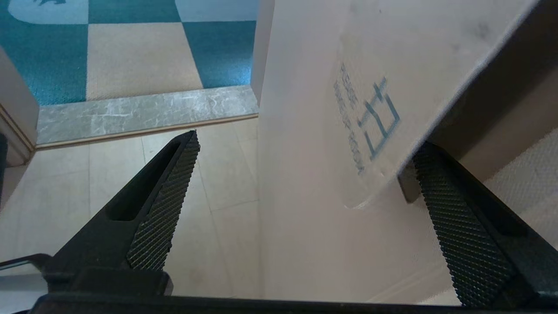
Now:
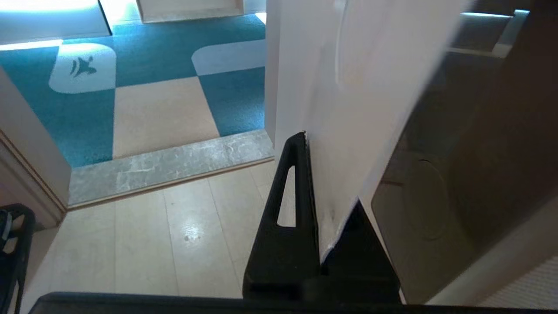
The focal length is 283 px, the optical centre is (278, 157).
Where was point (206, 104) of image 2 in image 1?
[190, 53]
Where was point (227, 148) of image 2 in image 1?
[211, 100]
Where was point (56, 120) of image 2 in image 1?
[18, 51]
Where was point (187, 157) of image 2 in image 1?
[168, 106]
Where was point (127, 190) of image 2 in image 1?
[103, 134]
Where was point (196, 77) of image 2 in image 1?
[179, 23]
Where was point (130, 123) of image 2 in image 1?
[106, 64]
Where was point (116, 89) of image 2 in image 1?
[89, 25]
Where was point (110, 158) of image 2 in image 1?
[84, 99]
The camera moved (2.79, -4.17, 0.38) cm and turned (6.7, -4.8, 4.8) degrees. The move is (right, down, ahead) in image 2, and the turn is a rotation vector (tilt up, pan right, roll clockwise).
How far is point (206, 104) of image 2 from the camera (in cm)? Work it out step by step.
In image 1: (190, 53)
Lens distortion: small
Without the rotation = (190, 53) rotated by (-6.7, 4.8, -4.8) degrees = (211, 97)
Disparity in y = 97 - 104 = -7 px, too small to triangulate
Depth by eye ≈ 167.6 cm
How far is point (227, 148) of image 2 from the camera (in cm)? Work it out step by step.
In image 1: (211, 100)
Lens distortion: small
Without the rotation = (211, 100) rotated by (-6.7, 4.8, -4.8) degrees = (233, 139)
Disparity in y = 139 - 148 = -9 px, too small to triangulate
Depth by eye ≈ 141.0 cm
